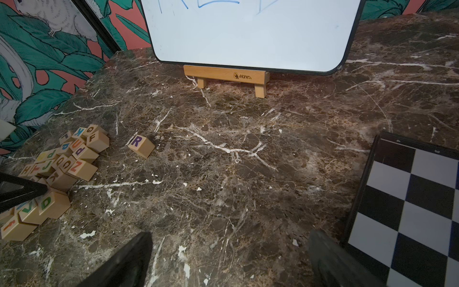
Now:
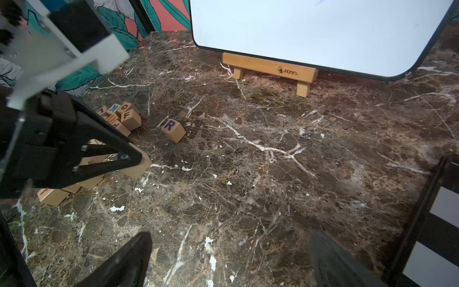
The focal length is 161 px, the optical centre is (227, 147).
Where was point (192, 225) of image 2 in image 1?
[165, 237]
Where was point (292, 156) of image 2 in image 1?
[255, 153]
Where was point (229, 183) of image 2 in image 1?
[198, 189]
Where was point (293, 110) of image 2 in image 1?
[254, 111]
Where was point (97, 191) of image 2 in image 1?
[65, 220]
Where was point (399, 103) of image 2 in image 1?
[341, 93]
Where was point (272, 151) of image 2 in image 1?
[237, 152]
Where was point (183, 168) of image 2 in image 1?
[154, 181]
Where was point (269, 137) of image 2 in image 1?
[234, 139]
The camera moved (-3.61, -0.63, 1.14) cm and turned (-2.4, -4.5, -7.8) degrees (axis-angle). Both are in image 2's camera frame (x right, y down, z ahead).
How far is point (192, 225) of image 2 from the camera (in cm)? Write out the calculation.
Same point in image 1: (165, 237)
Lens distortion: small, but non-square pixels can throw off triangulation
Depth ≈ 23.6 cm
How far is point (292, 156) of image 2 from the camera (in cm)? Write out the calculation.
Same point in image 1: (255, 153)
Lens distortion: small
With the camera's turn undone = (255, 153) rotated by (2.4, 4.5, 7.8) degrees = (268, 151)
Shift in x = 268 - 292 = -24 px
Pixels from centre = 268 - 227 = 41 px
Depth = (focal length * move right - pixels from centre * move ahead) / shift = (161 * (-3.61) - 41 * 1.14) / (-24) = (-581.21 - 46.74) / (-24) = -627.95 / (-24) = 26.2 cm
